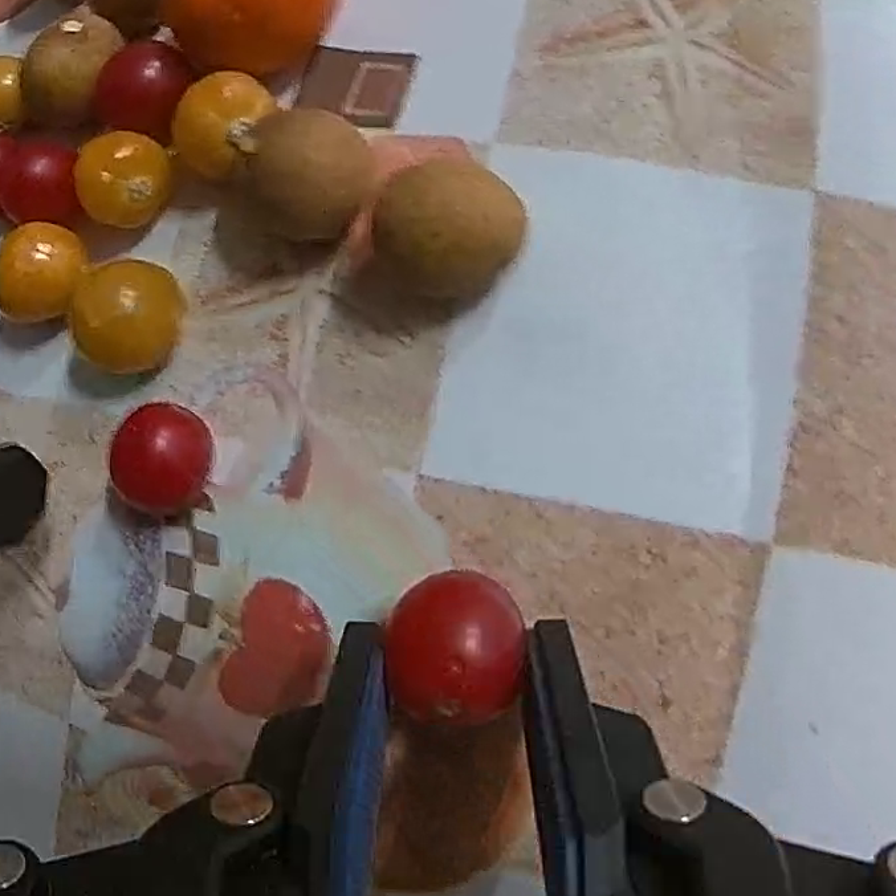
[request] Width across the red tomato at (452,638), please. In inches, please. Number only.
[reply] 0.8
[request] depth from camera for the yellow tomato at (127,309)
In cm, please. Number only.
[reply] 14.4
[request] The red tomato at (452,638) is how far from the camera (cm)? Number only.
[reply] 10.7
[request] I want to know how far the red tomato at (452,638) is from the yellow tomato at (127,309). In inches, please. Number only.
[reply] 3.4
